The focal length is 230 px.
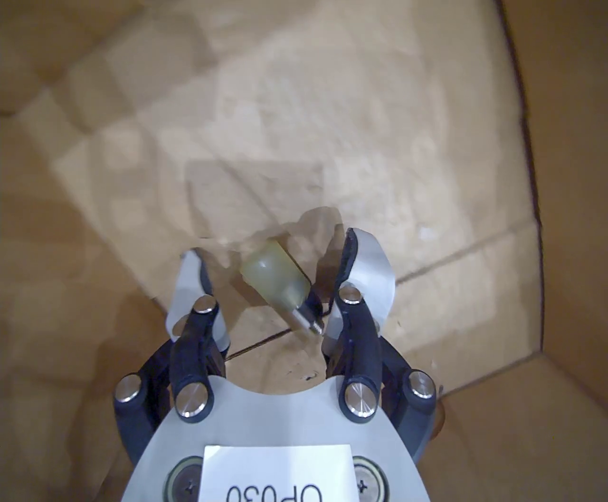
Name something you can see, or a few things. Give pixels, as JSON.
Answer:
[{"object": "box floor", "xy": [293, 119]}, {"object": "small pale cylinder", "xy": [273, 275]}]

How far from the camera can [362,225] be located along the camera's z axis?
59.4 cm
